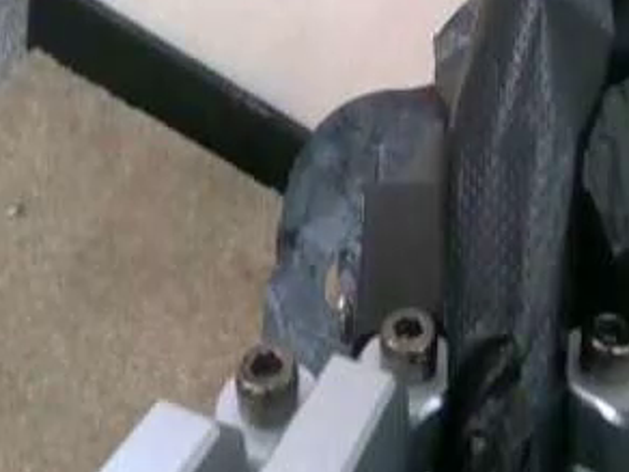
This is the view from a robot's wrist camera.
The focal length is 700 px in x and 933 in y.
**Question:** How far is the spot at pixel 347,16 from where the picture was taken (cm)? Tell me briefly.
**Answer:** I'd say 48.7 cm.

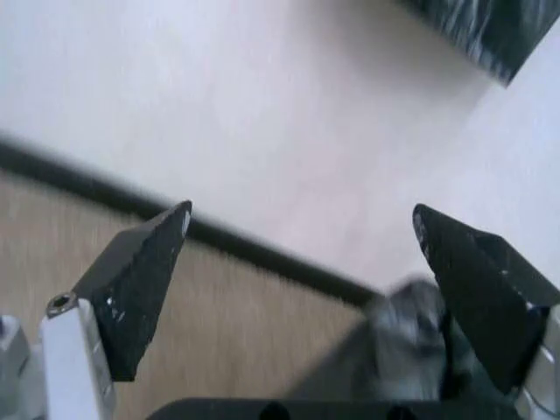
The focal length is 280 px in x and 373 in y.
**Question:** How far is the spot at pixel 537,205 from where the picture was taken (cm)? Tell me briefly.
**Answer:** I'd say 48.4 cm.

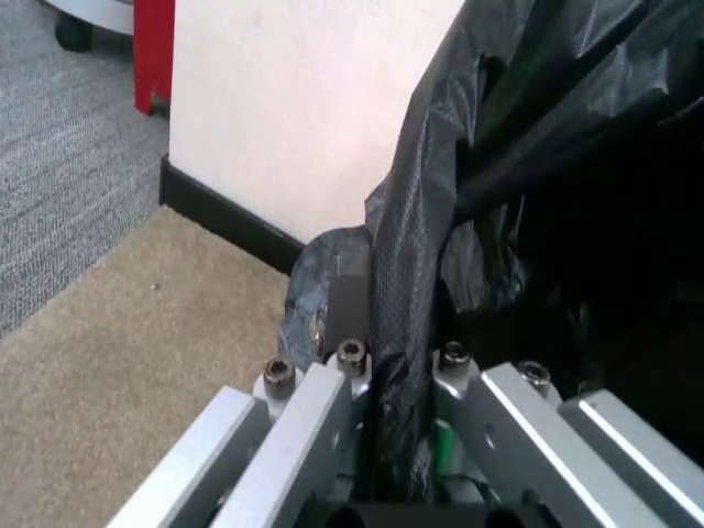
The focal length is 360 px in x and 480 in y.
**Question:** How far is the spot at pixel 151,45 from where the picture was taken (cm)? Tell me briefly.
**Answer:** I'd say 64.6 cm.

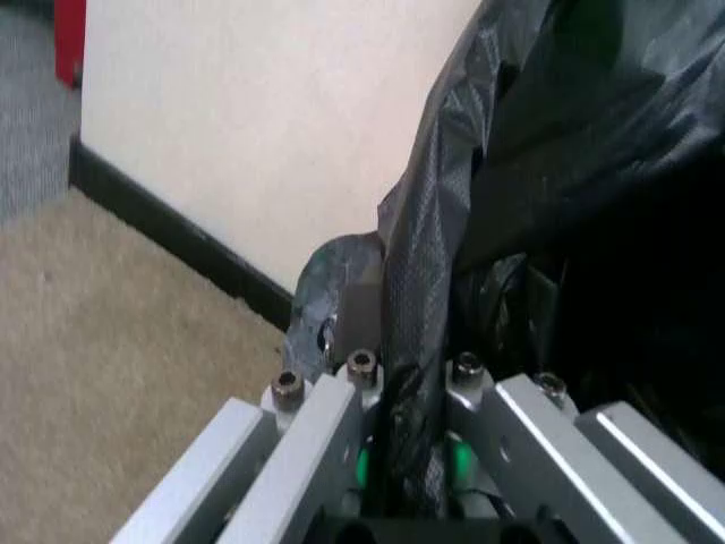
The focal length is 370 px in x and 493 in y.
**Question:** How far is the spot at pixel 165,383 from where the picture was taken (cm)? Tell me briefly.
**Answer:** I'd say 41.8 cm.

